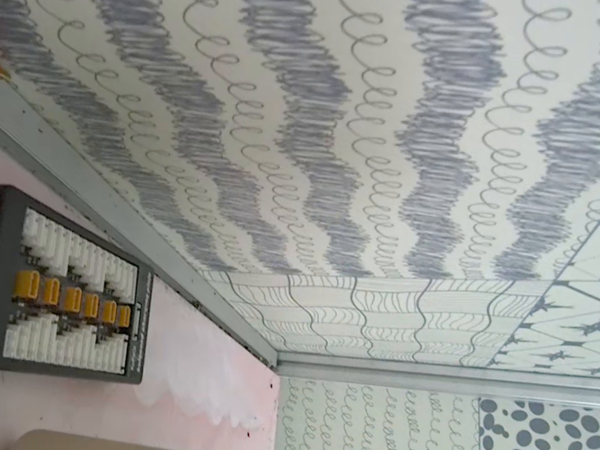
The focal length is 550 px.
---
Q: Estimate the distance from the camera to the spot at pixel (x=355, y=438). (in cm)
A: 81.3 centimetres
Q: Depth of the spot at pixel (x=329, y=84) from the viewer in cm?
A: 24.1 centimetres
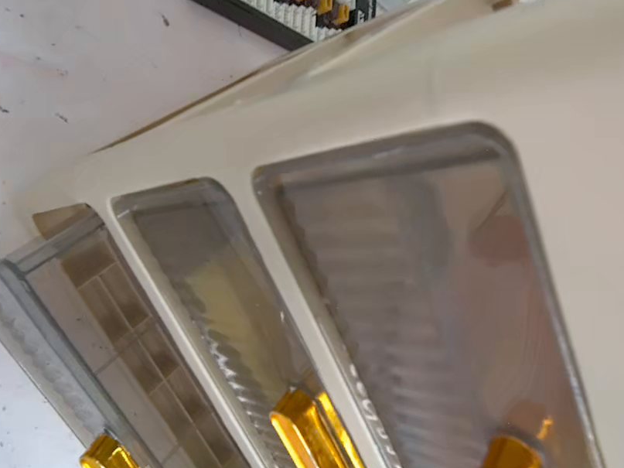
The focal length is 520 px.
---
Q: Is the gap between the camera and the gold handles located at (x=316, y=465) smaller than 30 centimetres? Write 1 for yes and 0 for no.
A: 1
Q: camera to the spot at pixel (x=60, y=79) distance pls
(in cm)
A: 25.7 centimetres
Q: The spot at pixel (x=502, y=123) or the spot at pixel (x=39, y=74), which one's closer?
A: The spot at pixel (x=502, y=123)
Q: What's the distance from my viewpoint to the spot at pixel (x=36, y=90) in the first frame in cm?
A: 24.9 centimetres
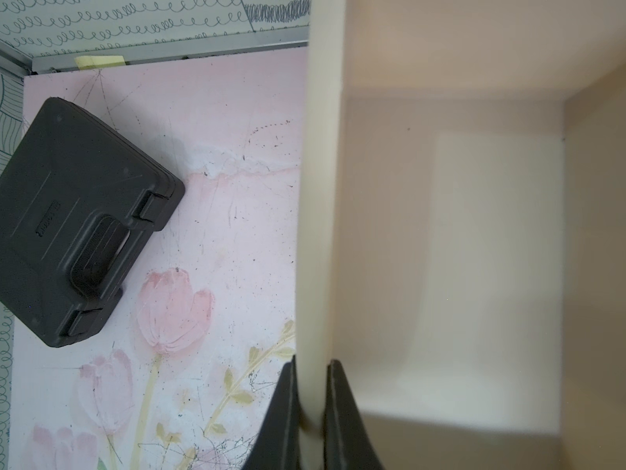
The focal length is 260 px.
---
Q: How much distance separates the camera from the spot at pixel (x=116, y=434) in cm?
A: 35.8 centimetres
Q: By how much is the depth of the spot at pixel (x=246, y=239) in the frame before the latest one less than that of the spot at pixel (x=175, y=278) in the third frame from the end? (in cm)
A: 29.6 centimetres
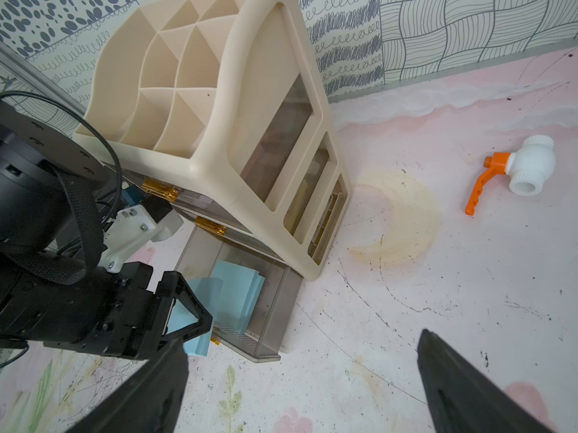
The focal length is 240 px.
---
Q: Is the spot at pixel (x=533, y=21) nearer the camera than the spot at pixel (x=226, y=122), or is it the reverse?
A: The spot at pixel (x=226, y=122)
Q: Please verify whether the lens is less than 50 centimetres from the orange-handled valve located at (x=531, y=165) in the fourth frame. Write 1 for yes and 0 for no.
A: 1
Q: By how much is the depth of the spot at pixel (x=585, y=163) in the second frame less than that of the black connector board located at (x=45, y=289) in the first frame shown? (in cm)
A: 14.6 centimetres
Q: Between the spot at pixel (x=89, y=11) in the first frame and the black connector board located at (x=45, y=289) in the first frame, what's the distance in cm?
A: 10.6 centimetres
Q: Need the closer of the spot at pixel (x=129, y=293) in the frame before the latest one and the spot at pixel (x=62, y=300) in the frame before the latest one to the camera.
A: The spot at pixel (x=62, y=300) in the frame before the latest one
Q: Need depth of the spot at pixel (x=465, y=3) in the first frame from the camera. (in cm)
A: 20.3 centimetres
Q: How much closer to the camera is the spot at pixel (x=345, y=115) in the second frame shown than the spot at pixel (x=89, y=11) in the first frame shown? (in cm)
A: 10.5 centimetres
